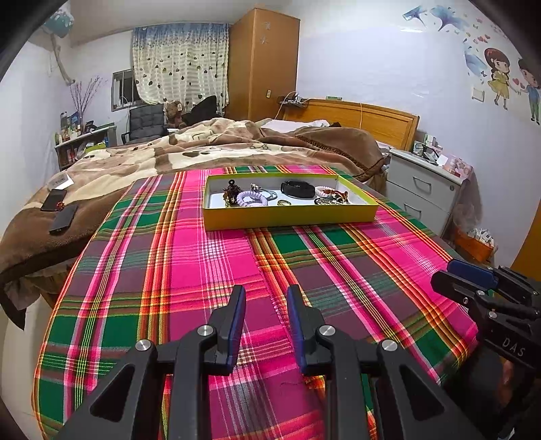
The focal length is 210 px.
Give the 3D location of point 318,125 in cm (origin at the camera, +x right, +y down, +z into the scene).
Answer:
(42.6, -93.5, 154.2)

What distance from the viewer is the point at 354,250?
0.852 ft

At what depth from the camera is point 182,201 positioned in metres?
0.352

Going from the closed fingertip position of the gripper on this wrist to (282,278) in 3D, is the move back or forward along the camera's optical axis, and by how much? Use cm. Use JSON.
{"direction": "forward", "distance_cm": 8.2}

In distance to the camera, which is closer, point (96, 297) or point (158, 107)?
point (96, 297)

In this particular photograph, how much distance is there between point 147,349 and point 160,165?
859mm

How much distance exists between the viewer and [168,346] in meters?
0.071

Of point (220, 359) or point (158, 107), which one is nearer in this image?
point (220, 359)

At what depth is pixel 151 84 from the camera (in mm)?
1722

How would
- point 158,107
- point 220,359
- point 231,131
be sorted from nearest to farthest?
point 220,359
point 231,131
point 158,107

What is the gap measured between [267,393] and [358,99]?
6.140 feet

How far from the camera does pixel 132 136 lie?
186.3 cm

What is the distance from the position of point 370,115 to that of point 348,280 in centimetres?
151.8

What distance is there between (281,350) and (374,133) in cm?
154.9

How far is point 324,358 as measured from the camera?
0.067m

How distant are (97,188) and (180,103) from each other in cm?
210.6

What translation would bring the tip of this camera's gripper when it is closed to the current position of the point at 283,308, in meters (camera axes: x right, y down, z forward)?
(0.014, 0.030, 0.050)

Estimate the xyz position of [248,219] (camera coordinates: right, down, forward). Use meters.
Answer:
(-0.027, -0.023, 0.278)

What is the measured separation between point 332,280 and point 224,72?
2897 millimetres

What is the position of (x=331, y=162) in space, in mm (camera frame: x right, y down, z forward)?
(288, -335, 875)

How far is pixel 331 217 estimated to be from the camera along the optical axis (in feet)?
1.003

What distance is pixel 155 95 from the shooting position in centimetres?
181.5

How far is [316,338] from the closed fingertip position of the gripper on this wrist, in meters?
0.058

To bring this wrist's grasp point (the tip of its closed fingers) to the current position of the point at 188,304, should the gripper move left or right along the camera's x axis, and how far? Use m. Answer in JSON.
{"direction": "left", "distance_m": 0.073}

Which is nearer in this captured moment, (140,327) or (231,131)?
(140,327)

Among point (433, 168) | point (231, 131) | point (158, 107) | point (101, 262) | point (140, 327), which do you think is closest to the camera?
point (140, 327)

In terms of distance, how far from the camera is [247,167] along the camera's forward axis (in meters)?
0.540
